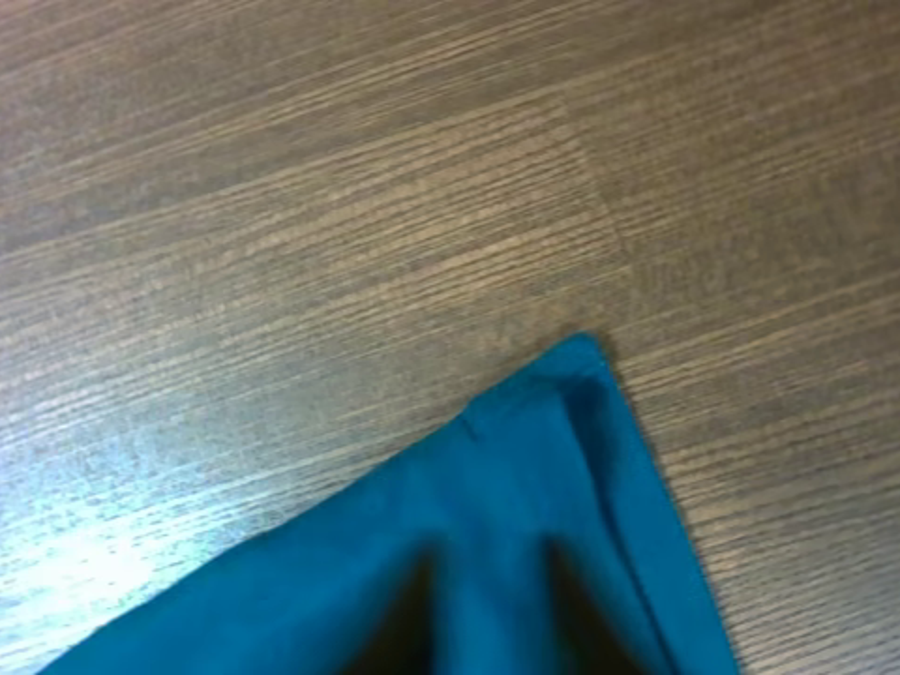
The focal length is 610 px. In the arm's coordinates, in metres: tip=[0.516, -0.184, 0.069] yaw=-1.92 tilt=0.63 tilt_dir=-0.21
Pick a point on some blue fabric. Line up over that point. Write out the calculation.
Blue fabric: pixel (531, 471)
Going straight down, the gripper lands at: (529, 513)
Gap right in the image: about 0.001 m
Gap up in the image: about 0.011 m
Image right, in the arm's axes = (cos(yaw), sin(yaw)) = (cos(-1.92), sin(-1.92)) = (-0.342, -0.940)
Image up, in the arm's axes = (-sin(yaw), cos(yaw)) = (0.940, -0.342)
Move = gap right * image right + gap up * image up = 0.001 * (-0.342, -0.940) + 0.011 * (0.940, -0.342) = (0.010, -0.005) m
Goal = tip + move = (0.516, -0.184) + (0.010, -0.005) = (0.526, -0.189) m
Length of the move = sqrt(0.010^2 + (-0.005)^2) = 0.011 m
Lined up before moving (within 0.02 m)? 0.011 < 0.02, so yes
